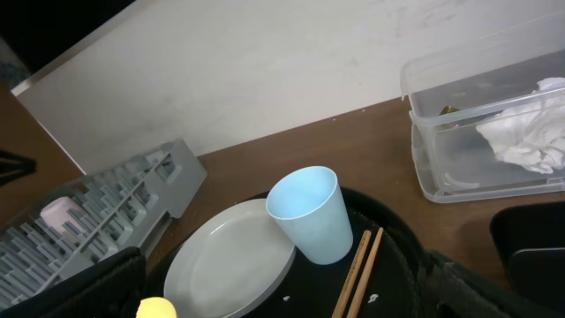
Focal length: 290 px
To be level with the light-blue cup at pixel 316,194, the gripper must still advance 20.3 cm.
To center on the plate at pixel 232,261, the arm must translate left.
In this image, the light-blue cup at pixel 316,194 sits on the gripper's right.
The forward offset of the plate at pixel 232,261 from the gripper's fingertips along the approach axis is 21.1 cm.
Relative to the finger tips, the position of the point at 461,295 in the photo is lower.
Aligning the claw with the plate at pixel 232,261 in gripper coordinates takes 6.3 cm to the left and 20.7 cm down.
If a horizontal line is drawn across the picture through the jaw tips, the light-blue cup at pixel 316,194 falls above it.
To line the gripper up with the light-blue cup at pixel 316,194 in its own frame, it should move 3.9 cm to the right and 9.9 cm down.
